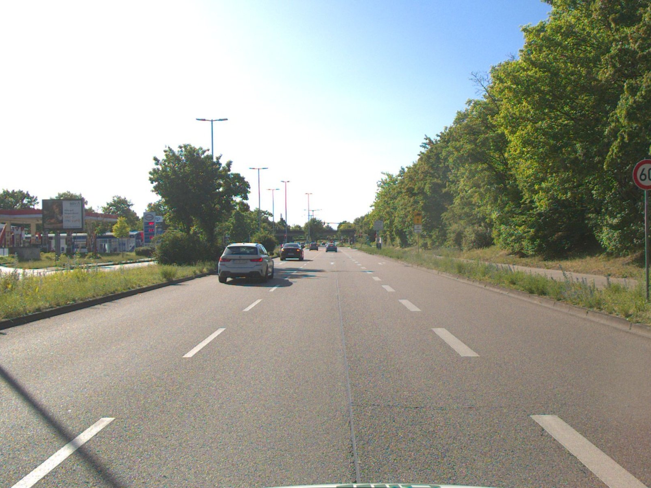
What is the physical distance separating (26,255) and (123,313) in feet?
198

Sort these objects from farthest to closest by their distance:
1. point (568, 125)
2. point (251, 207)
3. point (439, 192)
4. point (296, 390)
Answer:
point (439, 192) → point (251, 207) → point (568, 125) → point (296, 390)

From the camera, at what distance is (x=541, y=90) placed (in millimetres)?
20755

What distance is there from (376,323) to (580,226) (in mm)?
20891

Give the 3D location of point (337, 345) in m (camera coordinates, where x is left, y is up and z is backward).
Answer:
(-0.18, -1.47, -9.96)

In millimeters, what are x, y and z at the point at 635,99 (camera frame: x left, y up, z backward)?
(-7983, 3557, -16595)

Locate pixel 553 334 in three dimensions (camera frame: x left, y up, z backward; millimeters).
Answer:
(-3821, -1449, -10854)

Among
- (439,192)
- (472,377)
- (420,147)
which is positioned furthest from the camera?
(420,147)

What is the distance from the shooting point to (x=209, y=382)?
7.31 m

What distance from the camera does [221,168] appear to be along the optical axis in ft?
126

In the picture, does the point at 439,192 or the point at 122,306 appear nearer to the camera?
the point at 122,306

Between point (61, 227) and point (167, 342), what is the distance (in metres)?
56.5

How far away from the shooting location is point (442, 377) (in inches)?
299

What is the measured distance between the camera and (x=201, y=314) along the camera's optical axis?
1440 cm

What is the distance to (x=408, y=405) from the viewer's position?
626 cm

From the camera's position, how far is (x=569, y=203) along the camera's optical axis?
3081 centimetres

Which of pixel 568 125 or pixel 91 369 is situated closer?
pixel 91 369

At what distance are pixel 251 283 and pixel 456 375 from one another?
58.5 feet

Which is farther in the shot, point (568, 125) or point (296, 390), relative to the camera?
point (568, 125)

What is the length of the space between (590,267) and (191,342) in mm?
19586

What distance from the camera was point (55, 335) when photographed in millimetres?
11037

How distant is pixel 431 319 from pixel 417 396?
22.3 feet

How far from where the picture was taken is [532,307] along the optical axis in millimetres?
15420
